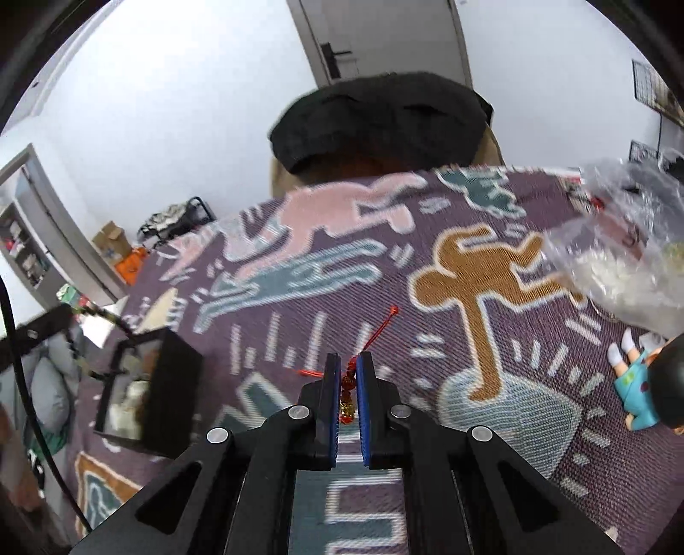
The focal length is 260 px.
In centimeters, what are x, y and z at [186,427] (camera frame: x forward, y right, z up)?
(18.2, -14.4, -12.0)

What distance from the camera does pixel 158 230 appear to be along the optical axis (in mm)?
1503

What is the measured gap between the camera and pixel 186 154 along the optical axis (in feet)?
4.369

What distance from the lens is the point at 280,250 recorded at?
1.079 ft

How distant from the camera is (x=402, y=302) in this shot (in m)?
0.227

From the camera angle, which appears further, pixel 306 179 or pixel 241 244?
pixel 306 179

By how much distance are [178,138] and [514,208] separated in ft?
6.099

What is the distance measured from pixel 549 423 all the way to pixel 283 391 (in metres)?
0.205

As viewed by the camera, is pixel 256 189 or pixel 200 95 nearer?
pixel 200 95

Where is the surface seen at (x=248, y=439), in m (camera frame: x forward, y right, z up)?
(0.067, -0.030, -0.044)

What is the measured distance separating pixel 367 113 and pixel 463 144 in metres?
0.203

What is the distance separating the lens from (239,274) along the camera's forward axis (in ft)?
1.056

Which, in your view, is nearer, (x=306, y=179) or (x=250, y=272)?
(x=250, y=272)

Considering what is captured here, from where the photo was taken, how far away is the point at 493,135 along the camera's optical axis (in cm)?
42.2

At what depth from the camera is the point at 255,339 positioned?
243 millimetres

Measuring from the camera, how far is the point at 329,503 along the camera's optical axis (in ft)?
0.437

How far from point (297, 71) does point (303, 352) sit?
1.522 meters
